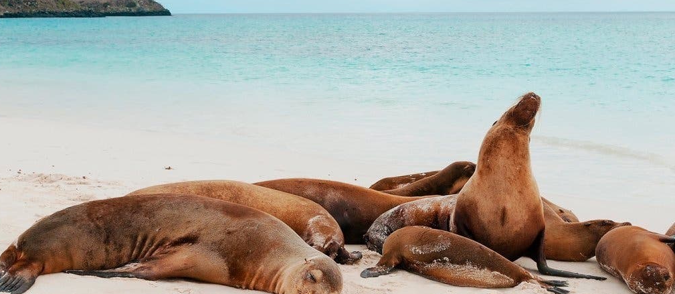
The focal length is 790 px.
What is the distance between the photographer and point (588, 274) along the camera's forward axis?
4.98 meters

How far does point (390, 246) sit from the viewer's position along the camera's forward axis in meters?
4.88

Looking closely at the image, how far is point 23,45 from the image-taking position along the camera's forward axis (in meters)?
39.4

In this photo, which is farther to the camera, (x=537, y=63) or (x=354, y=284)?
(x=537, y=63)

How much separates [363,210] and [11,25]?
72.5 metres

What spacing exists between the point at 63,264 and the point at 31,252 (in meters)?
0.17

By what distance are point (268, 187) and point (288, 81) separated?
16676 mm

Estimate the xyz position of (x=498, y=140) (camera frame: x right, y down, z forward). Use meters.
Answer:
(1.06, -0.04, 5.13)

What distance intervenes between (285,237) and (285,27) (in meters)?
72.9

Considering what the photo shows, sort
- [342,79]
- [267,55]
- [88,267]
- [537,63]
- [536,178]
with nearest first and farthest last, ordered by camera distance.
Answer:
[88,267] → [536,178] → [342,79] → [537,63] → [267,55]

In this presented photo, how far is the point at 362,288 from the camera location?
4346 mm

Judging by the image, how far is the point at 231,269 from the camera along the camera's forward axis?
427cm

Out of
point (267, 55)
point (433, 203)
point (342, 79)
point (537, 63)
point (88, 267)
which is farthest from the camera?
point (267, 55)

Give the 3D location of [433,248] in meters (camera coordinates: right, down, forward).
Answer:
(0.58, 0.61, 4.71)

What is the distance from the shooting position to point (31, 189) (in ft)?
22.4

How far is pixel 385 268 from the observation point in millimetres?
4772

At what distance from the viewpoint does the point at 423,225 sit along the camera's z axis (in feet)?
17.8

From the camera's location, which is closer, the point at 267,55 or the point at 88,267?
the point at 88,267

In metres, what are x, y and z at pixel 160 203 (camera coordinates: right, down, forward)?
(-1.02, 0.33, 4.60)

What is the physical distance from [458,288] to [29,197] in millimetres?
3791

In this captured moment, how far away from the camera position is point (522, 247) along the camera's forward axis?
5.04 meters

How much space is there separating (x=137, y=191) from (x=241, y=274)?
4.96 ft

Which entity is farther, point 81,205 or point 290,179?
point 290,179
